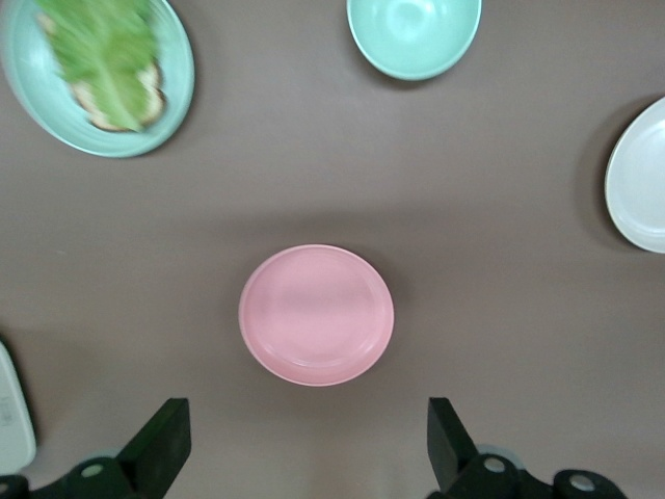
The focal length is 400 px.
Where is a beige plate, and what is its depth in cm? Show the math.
Location: (639, 176)
Edge pixels: (634, 120), (634, 244)
Apparent span = 244 - 120 = 124 px
Physical span ≈ 15.0 cm
Depth = focal length * physical span / apparent span = 400 * 15.0 / 124 = 48.4 cm
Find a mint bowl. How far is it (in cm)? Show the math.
Location: (414, 35)
Edge pixels: (354, 40), (472, 40)
Apparent span = 472 - 354 = 118 px
Physical span ≈ 12.4 cm
Depth = focal length * physical span / apparent span = 400 * 12.4 / 118 = 42.0 cm
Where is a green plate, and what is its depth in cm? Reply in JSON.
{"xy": [178, 73], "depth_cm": 45.4}
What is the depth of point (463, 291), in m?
0.53
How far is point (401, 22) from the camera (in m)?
0.44
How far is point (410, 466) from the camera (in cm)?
60.7
